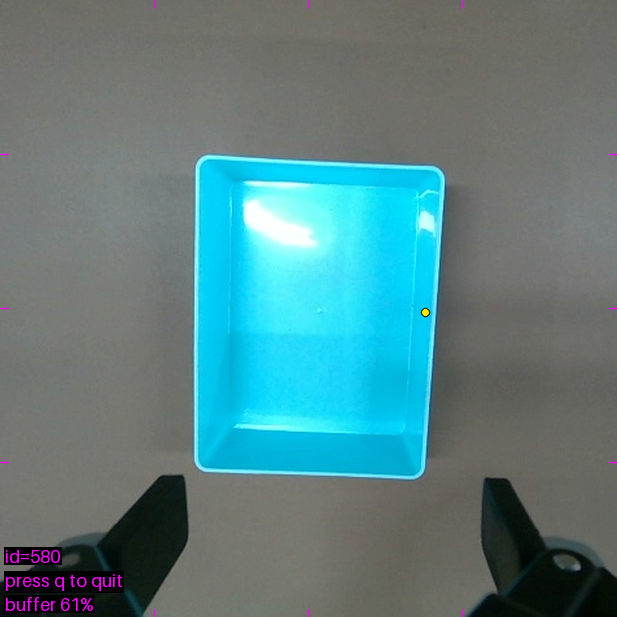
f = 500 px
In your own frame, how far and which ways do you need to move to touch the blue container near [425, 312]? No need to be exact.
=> Right by 8 cm, up by 3 cm, forward by 39 cm.
